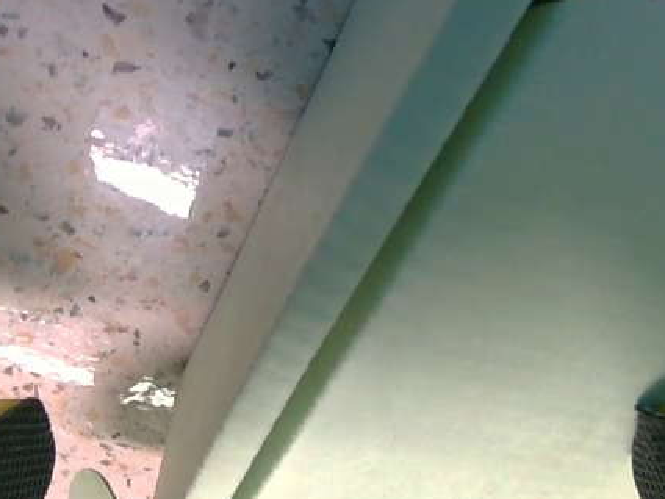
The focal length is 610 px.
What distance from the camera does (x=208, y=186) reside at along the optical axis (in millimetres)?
100

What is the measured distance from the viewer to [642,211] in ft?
0.237

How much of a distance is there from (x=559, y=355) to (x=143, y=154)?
0.223ft

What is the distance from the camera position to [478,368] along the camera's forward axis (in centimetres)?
8.1

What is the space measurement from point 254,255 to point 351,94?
0.032 m

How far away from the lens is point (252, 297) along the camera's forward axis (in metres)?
0.082

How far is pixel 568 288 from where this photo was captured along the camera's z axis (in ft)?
0.250

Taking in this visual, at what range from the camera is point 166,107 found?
0.298 ft

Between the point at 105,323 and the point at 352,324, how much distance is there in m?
0.062

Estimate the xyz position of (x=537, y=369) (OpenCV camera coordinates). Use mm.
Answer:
(28, 16, 83)

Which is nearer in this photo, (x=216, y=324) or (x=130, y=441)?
(x=216, y=324)

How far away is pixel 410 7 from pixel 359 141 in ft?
0.050

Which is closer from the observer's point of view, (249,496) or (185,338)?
(249,496)

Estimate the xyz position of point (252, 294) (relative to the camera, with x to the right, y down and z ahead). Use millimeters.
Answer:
(-11, 6, 83)

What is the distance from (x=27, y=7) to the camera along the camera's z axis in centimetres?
7.9

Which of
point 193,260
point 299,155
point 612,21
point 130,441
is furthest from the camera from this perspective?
point 130,441

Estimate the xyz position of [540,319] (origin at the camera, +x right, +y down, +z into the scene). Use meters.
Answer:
(0.026, 0.009, 0.078)

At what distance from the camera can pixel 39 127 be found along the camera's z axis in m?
0.090

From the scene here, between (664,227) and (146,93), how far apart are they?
7.3cm

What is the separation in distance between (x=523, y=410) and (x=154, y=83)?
0.071 meters

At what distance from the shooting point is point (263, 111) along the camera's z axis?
94mm

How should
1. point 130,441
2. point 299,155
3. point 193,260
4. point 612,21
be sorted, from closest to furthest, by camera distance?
point 612,21 → point 299,155 → point 193,260 → point 130,441

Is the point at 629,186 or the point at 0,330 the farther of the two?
the point at 0,330
